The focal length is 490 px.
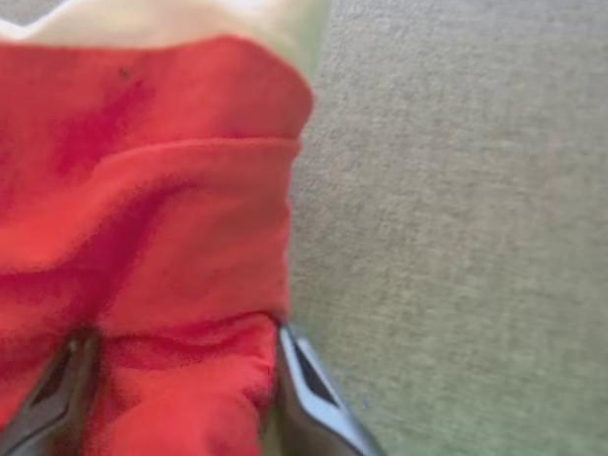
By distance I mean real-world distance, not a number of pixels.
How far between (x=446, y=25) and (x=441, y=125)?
0.126ft

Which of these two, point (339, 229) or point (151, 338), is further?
point (339, 229)

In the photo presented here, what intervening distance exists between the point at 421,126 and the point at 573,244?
0.139 feet

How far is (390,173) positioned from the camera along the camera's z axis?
0.407 ft

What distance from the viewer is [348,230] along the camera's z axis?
0.12 metres

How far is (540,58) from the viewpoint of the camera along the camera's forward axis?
0.14 metres

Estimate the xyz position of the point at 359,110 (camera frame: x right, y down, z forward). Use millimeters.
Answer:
(13, -29, 137)

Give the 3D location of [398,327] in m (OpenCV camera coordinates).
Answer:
(0.018, 0.020, 0.102)

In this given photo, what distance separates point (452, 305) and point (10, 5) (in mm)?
199

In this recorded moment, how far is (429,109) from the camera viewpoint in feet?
0.44

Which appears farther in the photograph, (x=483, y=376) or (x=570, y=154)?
(x=570, y=154)

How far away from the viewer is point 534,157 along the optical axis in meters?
0.12

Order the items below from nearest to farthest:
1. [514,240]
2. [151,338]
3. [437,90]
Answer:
[151,338]
[514,240]
[437,90]

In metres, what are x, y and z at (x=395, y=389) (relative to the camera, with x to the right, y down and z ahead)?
(0.017, 0.030, 0.096)

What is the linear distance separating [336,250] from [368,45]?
68mm

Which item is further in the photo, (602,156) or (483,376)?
(602,156)

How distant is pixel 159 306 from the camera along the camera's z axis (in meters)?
0.09

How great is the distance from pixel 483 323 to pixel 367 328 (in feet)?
0.07

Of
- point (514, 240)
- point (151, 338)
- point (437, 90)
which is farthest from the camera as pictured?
point (437, 90)

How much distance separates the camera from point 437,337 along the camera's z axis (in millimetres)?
101

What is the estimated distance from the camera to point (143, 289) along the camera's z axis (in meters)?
0.09

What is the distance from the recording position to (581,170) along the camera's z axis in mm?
122

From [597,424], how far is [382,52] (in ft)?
0.34
